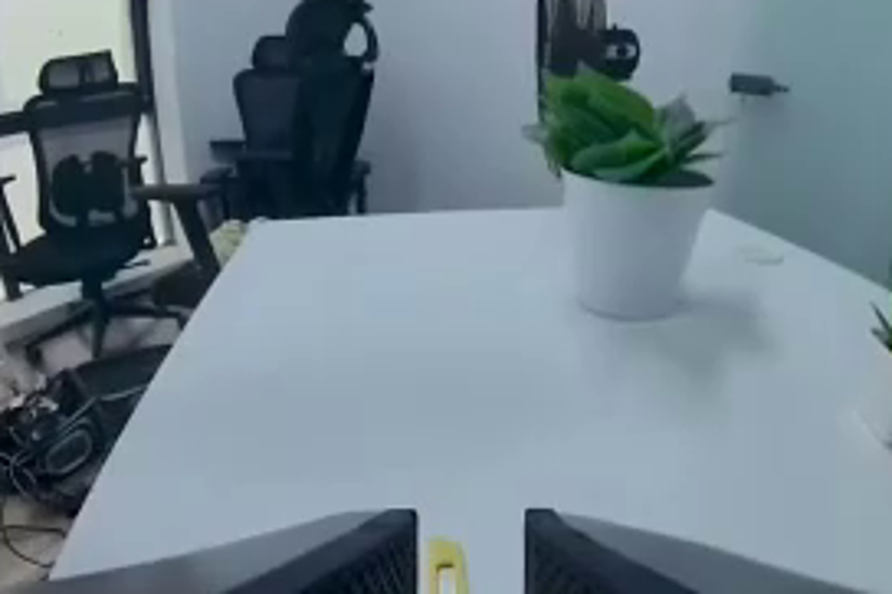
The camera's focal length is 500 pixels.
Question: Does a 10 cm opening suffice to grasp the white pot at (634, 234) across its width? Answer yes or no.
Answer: yes

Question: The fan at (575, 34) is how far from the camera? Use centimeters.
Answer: 133.5

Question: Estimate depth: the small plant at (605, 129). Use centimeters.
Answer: 30.6

